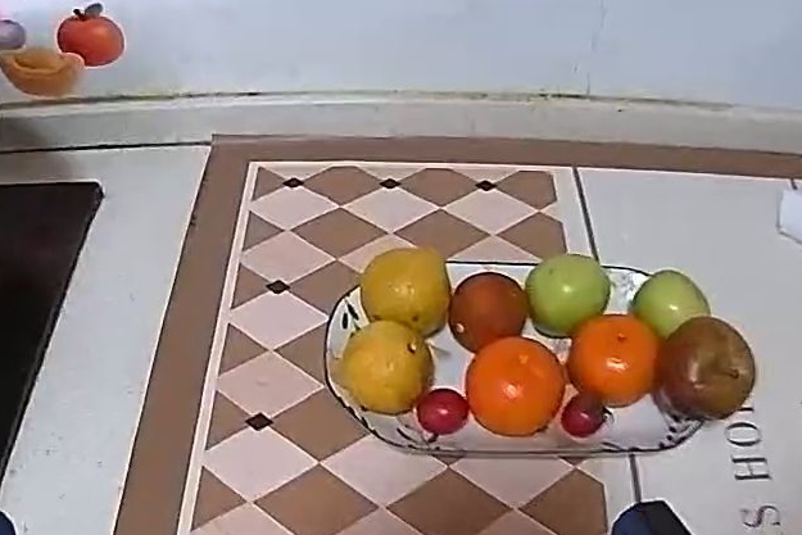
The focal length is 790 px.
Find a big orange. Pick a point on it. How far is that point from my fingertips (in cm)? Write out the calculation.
Where the fingertips would meet: at (308, 491), depth ~ 13.1 cm
Big orange: at (512, 377), depth ~ 47.6 cm
Ahead = object depth - fingertip depth = 47.6 - 13.1 = 34.5 cm
Right of the fingertips ~ 12.6 cm
Down from the fingertips ~ 2.2 cm
Distance = sqrt(ahead**2 + right**2 + down**2) = sqrt(34.5**2 + 12.6**2 + 2.2**2) = 36.8 cm
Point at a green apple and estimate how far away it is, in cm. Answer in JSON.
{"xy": [570, 290], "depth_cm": 51.6}
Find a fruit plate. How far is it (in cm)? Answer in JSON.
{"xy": [634, 430], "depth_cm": 49.0}
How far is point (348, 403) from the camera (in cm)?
50.2
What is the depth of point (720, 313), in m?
0.564
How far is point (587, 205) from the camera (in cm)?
65.1
